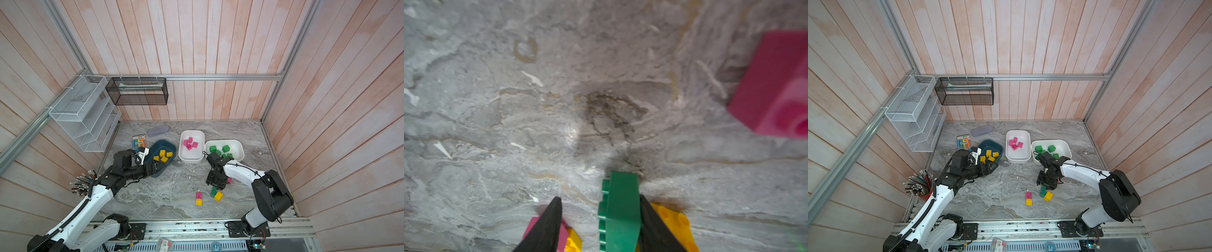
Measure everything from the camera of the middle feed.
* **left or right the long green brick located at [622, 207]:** right
